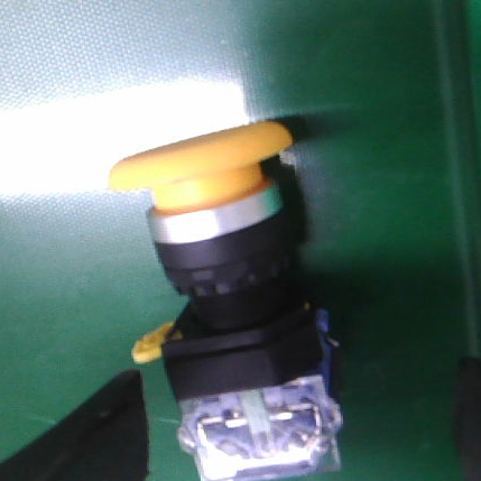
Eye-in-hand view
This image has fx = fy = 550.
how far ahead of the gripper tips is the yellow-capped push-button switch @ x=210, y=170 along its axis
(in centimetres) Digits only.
1.0

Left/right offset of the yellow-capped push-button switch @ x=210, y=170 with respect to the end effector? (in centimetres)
left: 2.0

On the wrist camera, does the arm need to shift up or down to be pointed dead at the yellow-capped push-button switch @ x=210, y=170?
up

